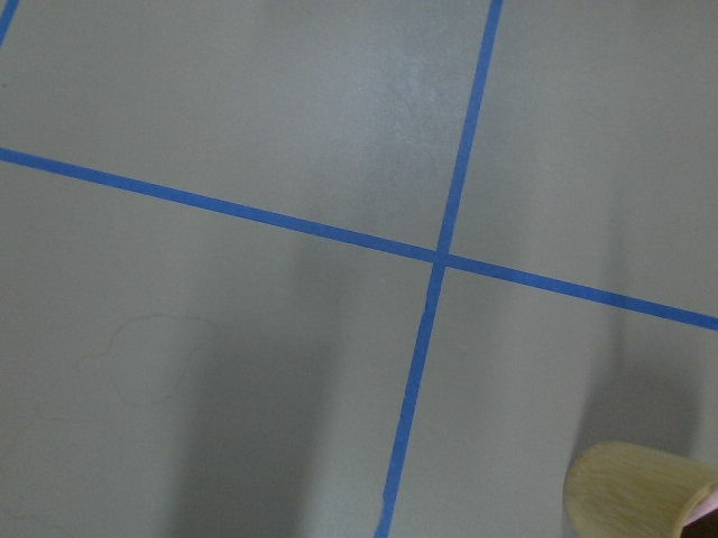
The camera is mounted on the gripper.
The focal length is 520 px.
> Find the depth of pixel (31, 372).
The camera is 386 millimetres from pixel (31, 372).
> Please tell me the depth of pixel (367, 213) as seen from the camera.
Estimated at 412 millimetres.
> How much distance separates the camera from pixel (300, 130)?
Its depth is about 423 millimetres.
